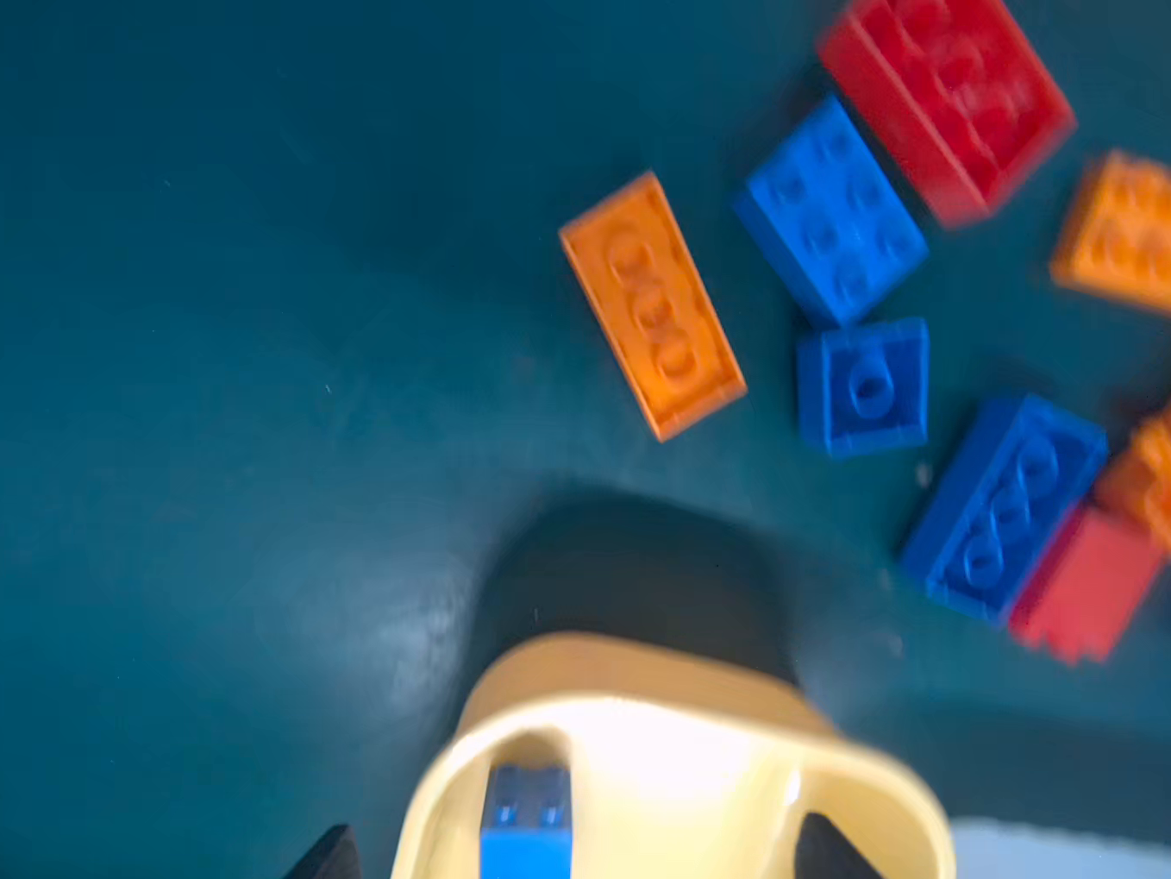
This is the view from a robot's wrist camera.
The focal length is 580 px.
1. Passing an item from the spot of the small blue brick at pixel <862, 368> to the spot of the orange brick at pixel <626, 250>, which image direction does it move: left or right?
left
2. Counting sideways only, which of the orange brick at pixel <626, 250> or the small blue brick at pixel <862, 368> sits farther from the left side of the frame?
the small blue brick
